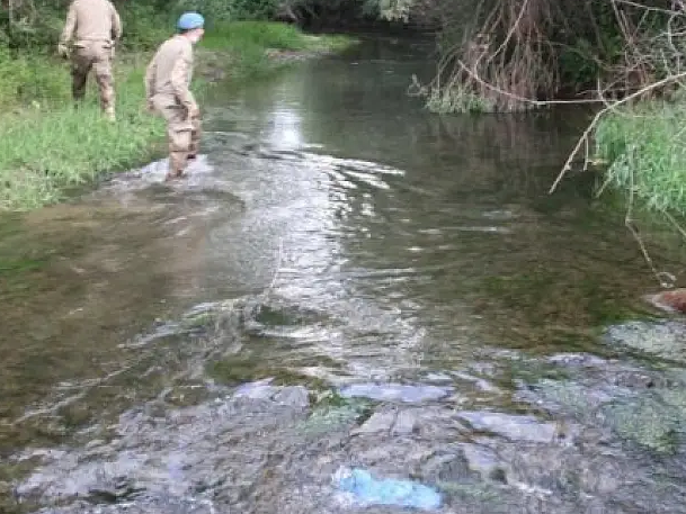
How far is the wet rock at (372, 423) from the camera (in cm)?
551.6
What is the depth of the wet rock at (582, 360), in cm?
641.8
